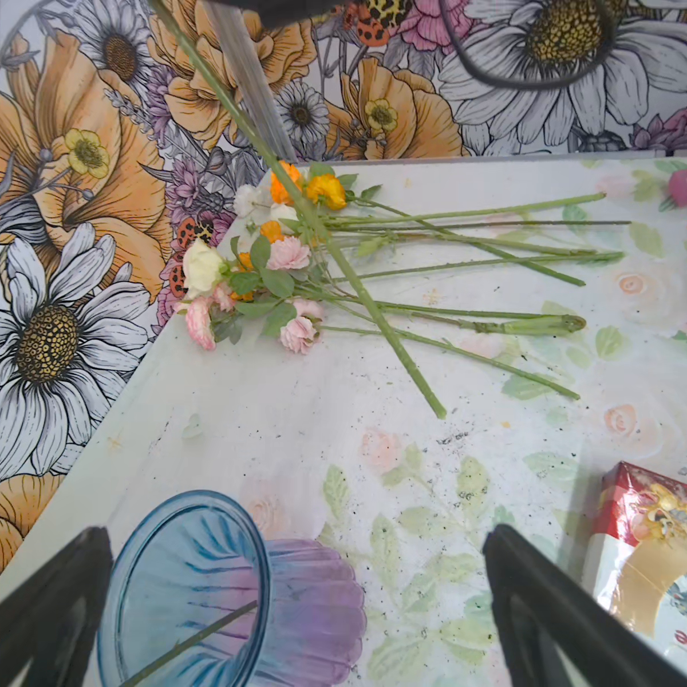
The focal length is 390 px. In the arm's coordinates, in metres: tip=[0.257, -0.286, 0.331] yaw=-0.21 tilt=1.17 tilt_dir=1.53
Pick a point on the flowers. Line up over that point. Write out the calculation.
Flowers: at (286, 255)
Where the gripper would land: (437, 626)
Gap right in the picture ~ -0.099 m
Gap up in the picture ~ 0.372 m
Picture right, in the arm's axes = (cos(yaw), sin(yaw)) = (cos(-0.21), sin(-0.21)) = (0.978, -0.208)
Picture up, in the arm's axes = (-sin(yaw), cos(yaw)) = (0.208, 0.978)
Move = gap right * picture right + gap up * picture up = -0.099 * (0.978, -0.208) + 0.372 * (0.208, 0.978) = (-0.019, 0.384) m
New position = tip + move = (0.257, -0.286) + (-0.019, 0.384) = (0.238, 0.098) m
Length of the move = sqrt((-0.019)**2 + 0.384**2) = 0.384 m
Already lined up (within 0.02 m)? 0.384 >= 0.02, so no
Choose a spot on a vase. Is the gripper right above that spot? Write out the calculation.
Vase: at (190, 582)
Where the gripper would land: (437, 626)
Gap right in the picture ~ -0.120 m
Gap up in the picture ~ 0.016 m
Picture right, in the arm's axes = (cos(yaw), sin(yaw)) = (cos(-0.21), sin(-0.21)) = (0.978, -0.208)
Picture up, in the arm's axes = (-sin(yaw), cos(yaw)) = (0.208, 0.978)
Move = gap right * picture right + gap up * picture up = -0.120 * (0.978, -0.208) + 0.016 * (0.208, 0.978) = (-0.114, 0.041) m
New position = tip + move = (0.257, -0.286) + (-0.114, 0.041) = (0.143, -0.245) m
Length of the move = sqrt((-0.114)**2 + 0.041**2) = 0.121 m
Lined up (within 0.02 m)? 0.121 >= 0.02, so no
